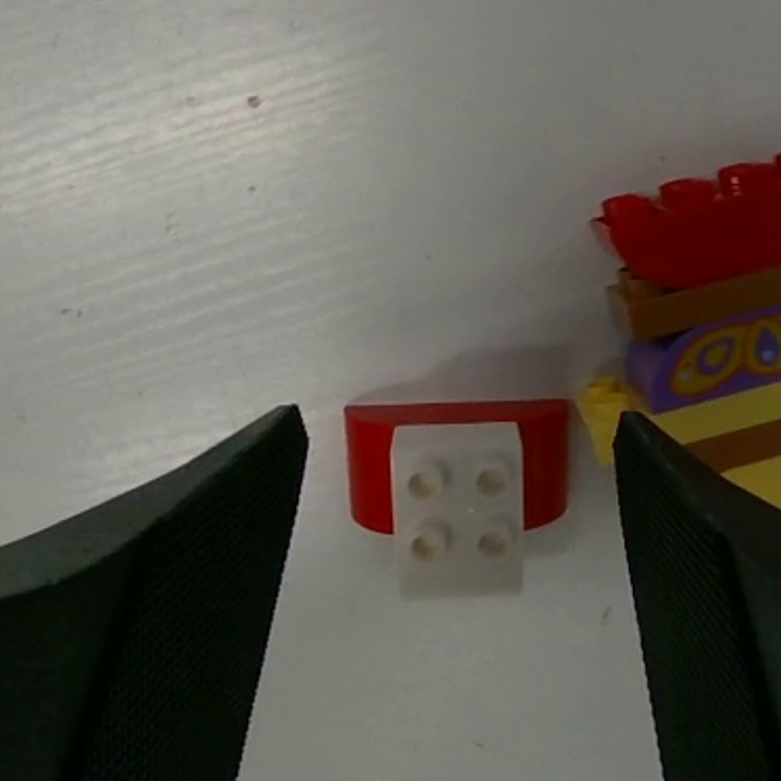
Suppose the red lego at (767, 216) is dragged straight away from the white lego at (456, 472). Which way does it move in the camera's view, left or right? Answer in JSON.
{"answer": "right"}

Seen from the camera, which direction should I sweep my arm to get from the white lego at (456, 472) over to the red lego at (767, 216): left or right? Answer in JSON.
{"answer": "right"}

If you index the photo as a matrix with rows counted from the top, does the white lego at (456, 472) sit in an earlier row than the red lego at (767, 216)? Answer in JSON.
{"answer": "no"}

If each object's y is its pixel distance from the top edge of the image, which is farther from zero, the white lego at (456, 472) or the red lego at (767, 216)? Answer in JSON.
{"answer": "the white lego"}

